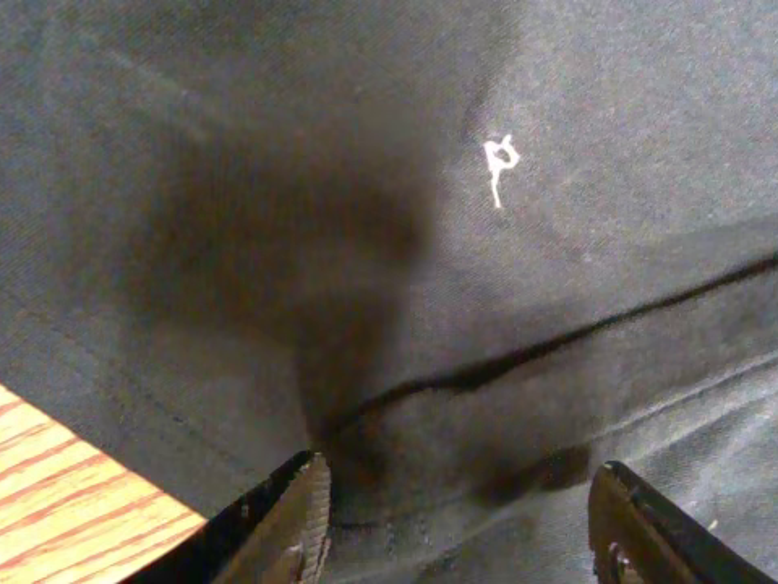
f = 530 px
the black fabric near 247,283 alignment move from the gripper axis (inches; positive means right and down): -1.8, -0.9
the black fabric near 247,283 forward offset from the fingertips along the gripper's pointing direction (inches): 1.3
